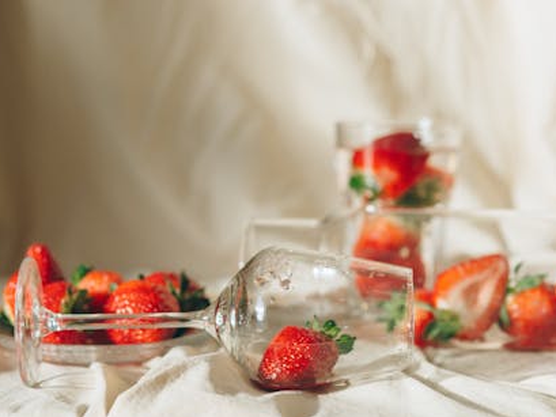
> Is the upright glass with strawberries at <396, 162> more remote from the camera than point <148, 127>?
No
> What's the length of the vector from point <135, 215> to the drinking glass at <507, 289>?
Around 14.1 inches
> Point <135, 215> and the strawberry at <303, 356>: which is further from the camera?
Point <135, 215>
